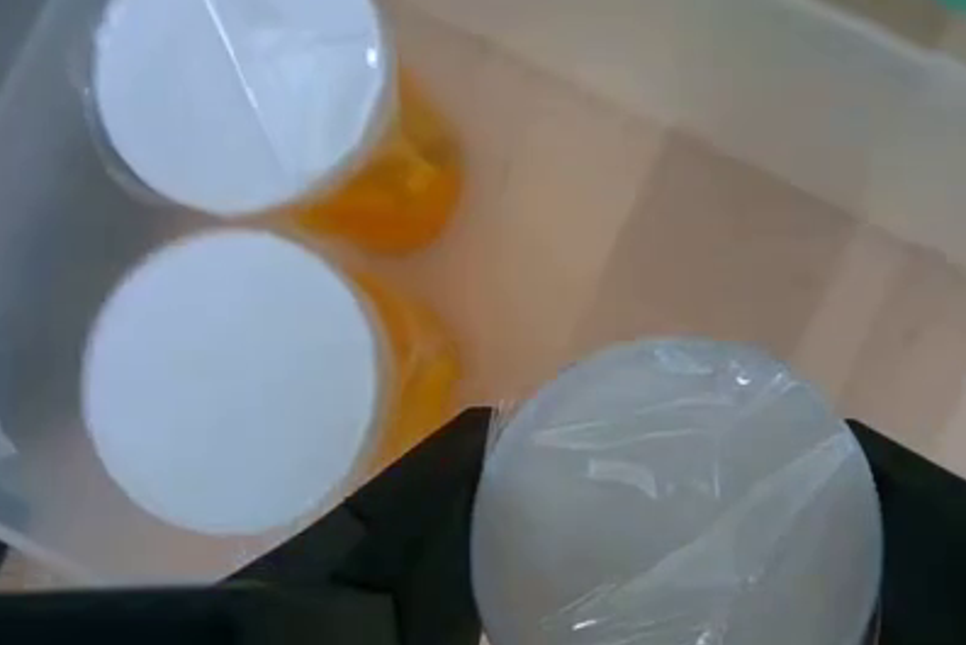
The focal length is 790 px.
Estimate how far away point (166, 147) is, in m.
0.120
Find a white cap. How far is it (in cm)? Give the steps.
Position in the image: (232, 363)
Opposite edges: (124, 489), (339, 274)
Size in pixels = √((339 - 124)² + (489 - 274)²) = 304 px
True size ≈ 4.5 cm
Distance from the camera = focal length × true size / size in pixels = 790 × 4.5 / 304 = 11.7 cm
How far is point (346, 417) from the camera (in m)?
0.115
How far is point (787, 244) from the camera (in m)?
0.188
